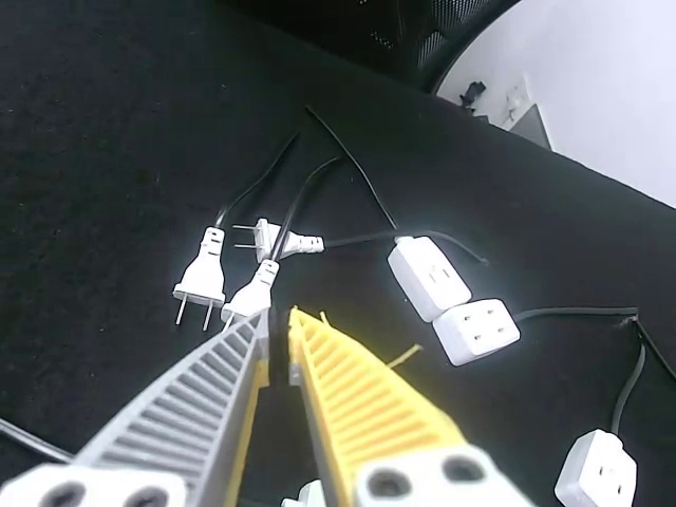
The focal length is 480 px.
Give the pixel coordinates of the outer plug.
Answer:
(202, 277)

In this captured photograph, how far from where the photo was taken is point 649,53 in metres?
0.757

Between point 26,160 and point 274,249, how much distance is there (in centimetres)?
13.3

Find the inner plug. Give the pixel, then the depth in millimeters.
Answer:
(255, 299), 234 millimeters

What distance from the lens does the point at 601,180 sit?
0.476 meters

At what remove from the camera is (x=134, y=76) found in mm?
312

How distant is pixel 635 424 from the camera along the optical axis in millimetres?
299

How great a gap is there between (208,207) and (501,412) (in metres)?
0.199

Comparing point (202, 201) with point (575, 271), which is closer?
point (202, 201)

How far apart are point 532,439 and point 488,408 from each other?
0.096ft

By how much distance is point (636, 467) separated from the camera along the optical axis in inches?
10.97

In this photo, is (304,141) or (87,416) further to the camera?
(304,141)

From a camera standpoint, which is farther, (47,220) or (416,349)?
(416,349)

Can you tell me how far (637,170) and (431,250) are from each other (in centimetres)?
64.5

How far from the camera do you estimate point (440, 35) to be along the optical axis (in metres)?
0.471

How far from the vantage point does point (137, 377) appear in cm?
20.6

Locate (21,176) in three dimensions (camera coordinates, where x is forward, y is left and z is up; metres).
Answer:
(0.240, 0.151, 0.034)

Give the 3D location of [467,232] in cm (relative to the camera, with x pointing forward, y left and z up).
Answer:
(34.9, -10.2, 1.0)

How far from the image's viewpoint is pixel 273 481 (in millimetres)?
202
